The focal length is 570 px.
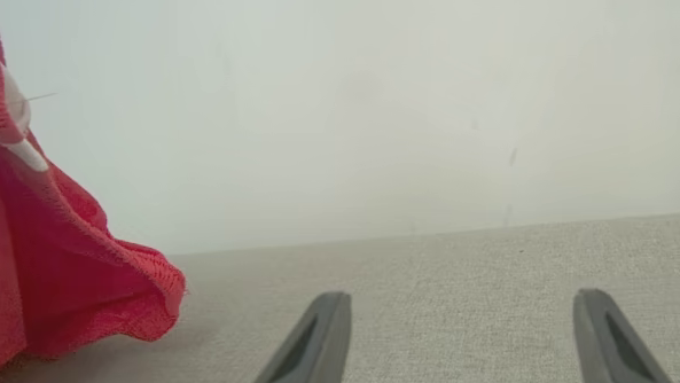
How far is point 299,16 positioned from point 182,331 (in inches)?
12.12

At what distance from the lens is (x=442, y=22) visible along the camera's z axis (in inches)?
19.35

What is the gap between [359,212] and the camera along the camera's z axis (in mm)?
595

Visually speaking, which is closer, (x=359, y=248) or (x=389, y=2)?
(x=359, y=248)

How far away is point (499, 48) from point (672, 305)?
0.298m

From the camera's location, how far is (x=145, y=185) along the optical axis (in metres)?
0.674

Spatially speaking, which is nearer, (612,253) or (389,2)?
(612,253)

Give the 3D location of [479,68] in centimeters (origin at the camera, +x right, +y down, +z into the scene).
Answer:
(12.2, -10.9, 49.4)

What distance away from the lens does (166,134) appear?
2.094 ft

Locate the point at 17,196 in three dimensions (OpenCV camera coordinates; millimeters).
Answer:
(-140, 4, 289)

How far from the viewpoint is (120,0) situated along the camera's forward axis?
1.957 ft

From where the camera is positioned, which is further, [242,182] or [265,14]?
[242,182]

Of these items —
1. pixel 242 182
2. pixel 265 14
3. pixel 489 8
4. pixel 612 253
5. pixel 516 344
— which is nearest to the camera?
pixel 516 344

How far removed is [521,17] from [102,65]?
41.2 centimetres

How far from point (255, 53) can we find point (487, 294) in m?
0.361

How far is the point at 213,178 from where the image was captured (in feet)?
2.097

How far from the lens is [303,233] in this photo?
0.628 m

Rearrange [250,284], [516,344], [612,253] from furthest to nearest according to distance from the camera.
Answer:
[250,284], [612,253], [516,344]

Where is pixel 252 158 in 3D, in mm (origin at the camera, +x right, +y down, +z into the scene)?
(-84, -32, 613)

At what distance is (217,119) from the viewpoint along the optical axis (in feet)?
2.003

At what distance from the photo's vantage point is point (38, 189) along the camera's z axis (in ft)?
0.921

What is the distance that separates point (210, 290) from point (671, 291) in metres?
0.285

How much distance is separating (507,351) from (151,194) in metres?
0.512
